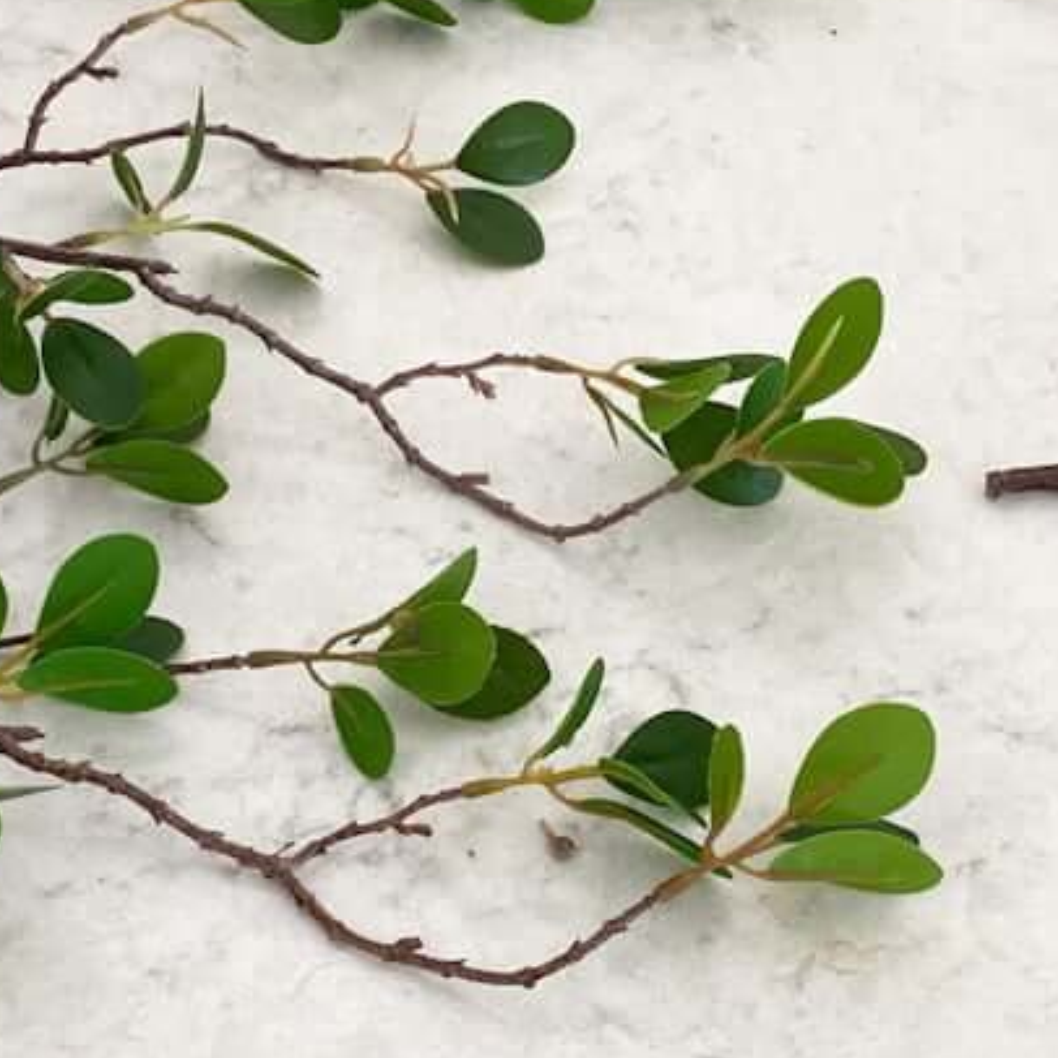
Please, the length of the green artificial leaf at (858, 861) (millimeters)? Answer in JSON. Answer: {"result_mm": 43}
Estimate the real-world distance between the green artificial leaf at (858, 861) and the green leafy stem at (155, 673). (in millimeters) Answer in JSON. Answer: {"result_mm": 188}
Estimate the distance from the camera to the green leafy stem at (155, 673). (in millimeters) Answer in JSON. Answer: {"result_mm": 1110}
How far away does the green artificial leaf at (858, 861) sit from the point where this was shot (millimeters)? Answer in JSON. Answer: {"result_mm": 1076}
